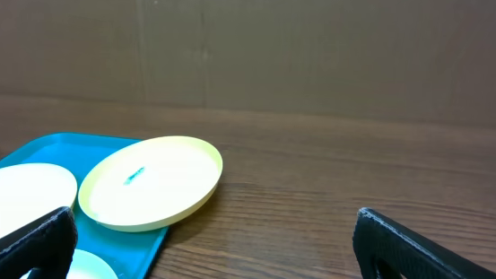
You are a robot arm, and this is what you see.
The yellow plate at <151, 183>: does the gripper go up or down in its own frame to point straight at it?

It's down.

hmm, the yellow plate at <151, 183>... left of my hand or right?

Left, judging by the image.

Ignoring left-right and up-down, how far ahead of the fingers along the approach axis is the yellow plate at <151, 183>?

Close to 25.2 cm.

